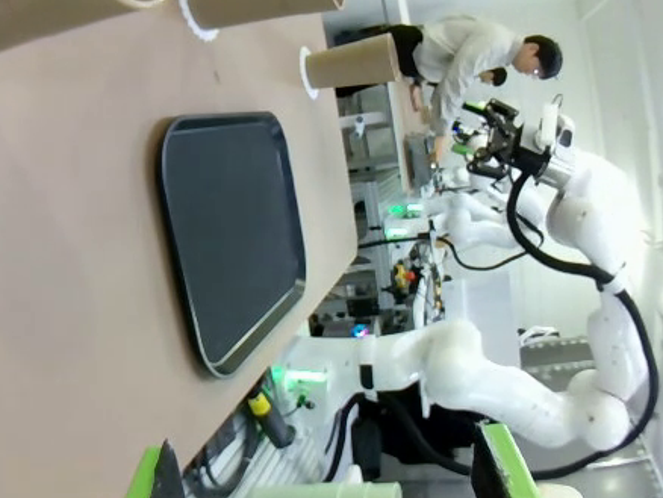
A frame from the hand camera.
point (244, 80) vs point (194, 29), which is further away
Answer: Point (244, 80)
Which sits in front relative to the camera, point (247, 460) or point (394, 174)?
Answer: Point (247, 460)
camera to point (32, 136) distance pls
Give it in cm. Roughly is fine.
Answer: About 32 cm
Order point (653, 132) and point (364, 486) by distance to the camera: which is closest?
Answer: Point (364, 486)
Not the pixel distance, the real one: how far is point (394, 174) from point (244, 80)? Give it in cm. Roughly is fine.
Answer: About 209 cm
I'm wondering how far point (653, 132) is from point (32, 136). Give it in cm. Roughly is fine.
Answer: About 385 cm
